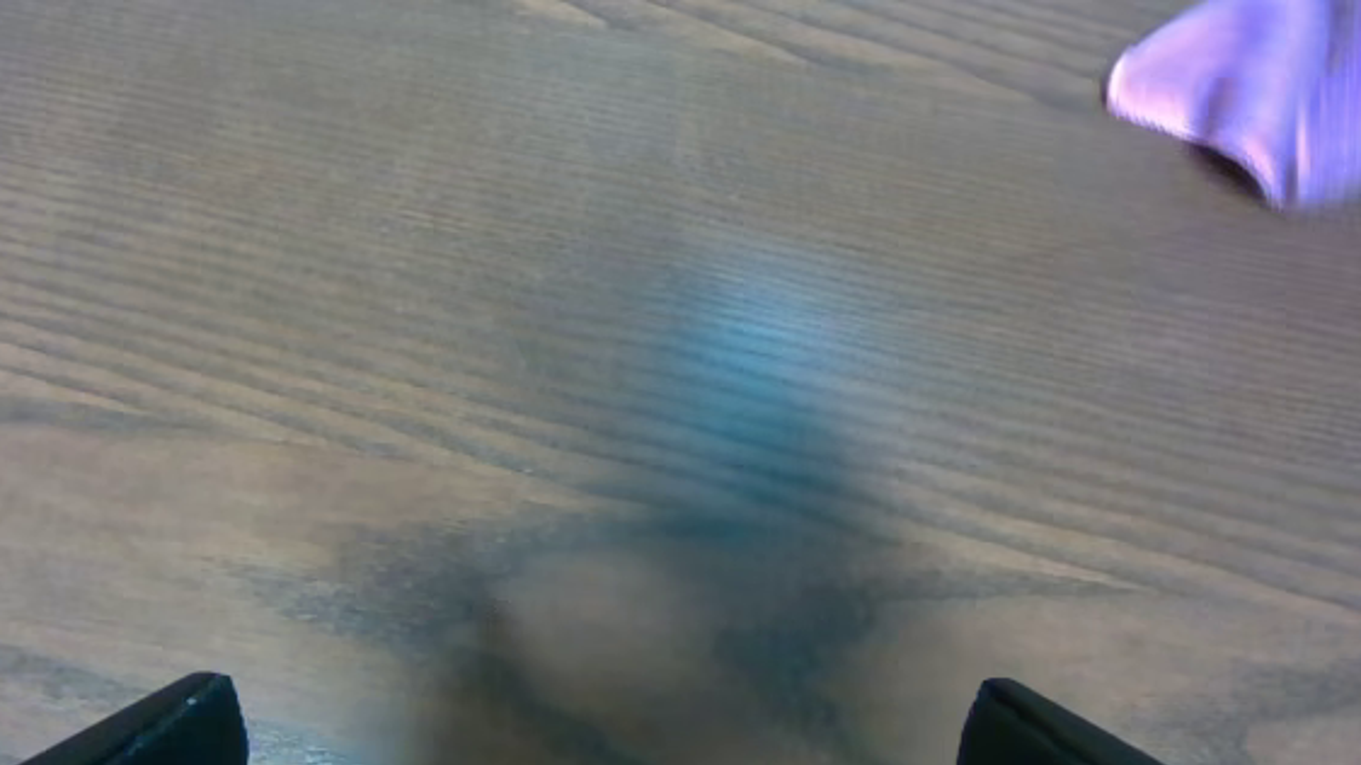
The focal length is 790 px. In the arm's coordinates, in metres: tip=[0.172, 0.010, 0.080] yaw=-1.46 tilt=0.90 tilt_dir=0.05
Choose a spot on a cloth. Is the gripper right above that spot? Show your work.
Cloth: at (1236, 81)
Going straight down, the gripper lands at: (554, 761)
Offset right in the picture: about 0.246 m
Offset up in the picture: about 0.238 m
Picture right, in the arm's axes = (cos(yaw), sin(yaw)) = (cos(-1.46), sin(-1.46)) = (0.111, -0.994)
Picture up, in the arm's axes = (-sin(yaw), cos(yaw)) = (0.994, 0.111)
Move = offset right * picture right + offset up * picture up = 0.246 * (0.111, -0.994) + 0.238 * (0.994, 0.111) = (0.264, -0.218) m
New position = tip + move = (0.172, 0.010) + (0.264, -0.218) = (0.436, -0.208) m
Distance to move = sqrt(0.264^2 + (-0.218)^2) = 0.342 m
Lined up (within 0.02 m)? 0.342 >= 0.02, so no
